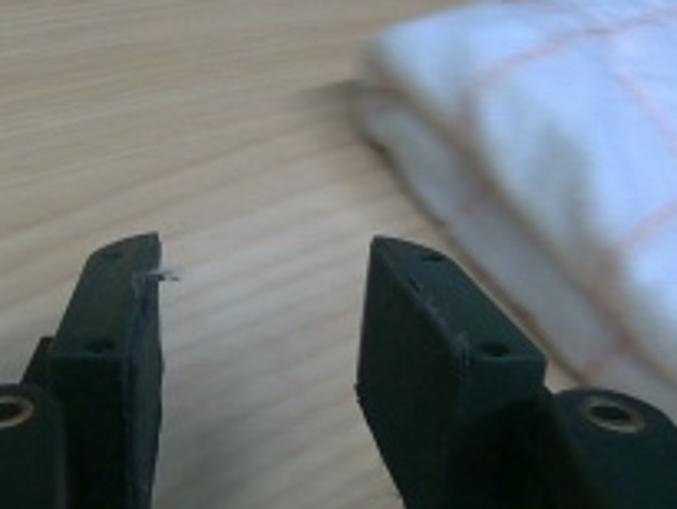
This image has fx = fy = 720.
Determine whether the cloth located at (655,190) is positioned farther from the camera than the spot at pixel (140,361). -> yes
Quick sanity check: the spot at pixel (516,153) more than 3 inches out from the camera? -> yes
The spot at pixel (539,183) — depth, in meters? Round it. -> 0.16 meters from the camera.
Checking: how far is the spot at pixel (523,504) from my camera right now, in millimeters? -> Maybe 79 millimeters.
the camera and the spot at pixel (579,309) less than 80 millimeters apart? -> no
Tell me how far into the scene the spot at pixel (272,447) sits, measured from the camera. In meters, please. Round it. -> 0.13 meters or so.
